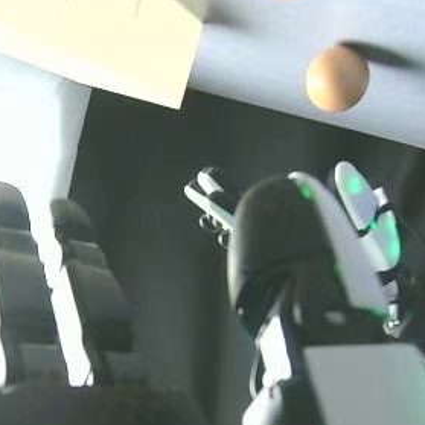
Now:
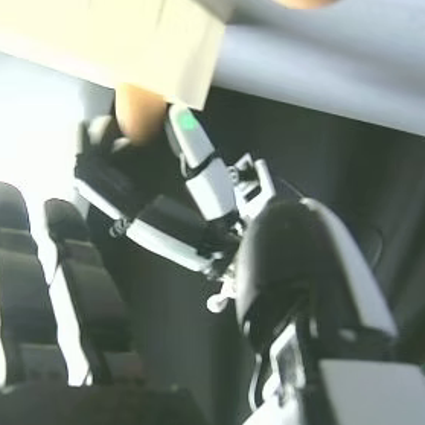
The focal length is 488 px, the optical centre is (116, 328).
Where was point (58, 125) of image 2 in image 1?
[38, 127]
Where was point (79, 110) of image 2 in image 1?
[56, 111]
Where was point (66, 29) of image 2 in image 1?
[43, 20]
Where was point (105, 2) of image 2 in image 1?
out of view
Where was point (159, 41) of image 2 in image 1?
[136, 38]
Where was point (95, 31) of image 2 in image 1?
[72, 24]
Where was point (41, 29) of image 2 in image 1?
[18, 19]
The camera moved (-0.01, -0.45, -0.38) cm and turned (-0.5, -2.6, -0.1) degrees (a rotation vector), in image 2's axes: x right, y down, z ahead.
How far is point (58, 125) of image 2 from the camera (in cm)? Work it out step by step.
Match in image 1: (38, 127)
Lens distortion: small
With the camera's turn undone = (38, 127) rotated by (0.5, 2.6, 0.1) degrees = (61, 123)
Parallax in x = 61 - 58 = 3 px, too small to triangulate
Estimated depth ~ 68.4 cm
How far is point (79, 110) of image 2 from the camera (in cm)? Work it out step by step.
Match in image 1: (56, 111)
Lens distortion: small
With the camera's turn undone = (56, 111) rotated by (0.5, 2.6, 0.1) degrees = (79, 107)
Parallax in y = 107 - 110 = -3 px, too small to triangulate
Estimated depth ~ 70.3 cm
